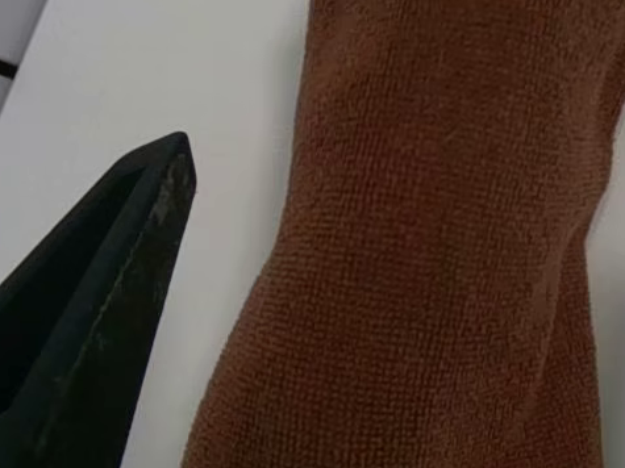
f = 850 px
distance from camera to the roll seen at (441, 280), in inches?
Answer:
5 inches
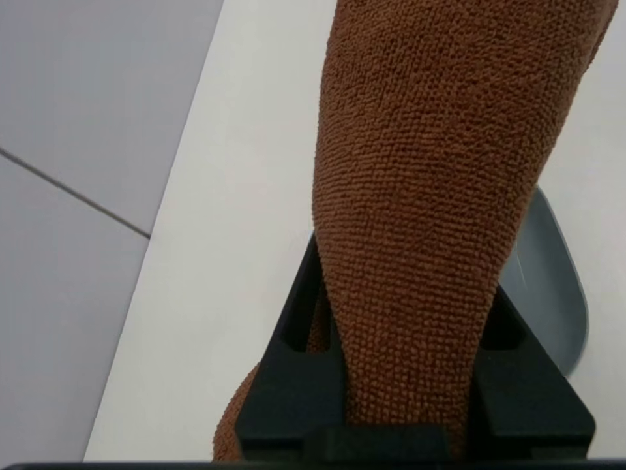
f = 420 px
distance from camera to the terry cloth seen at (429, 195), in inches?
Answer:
3 inches
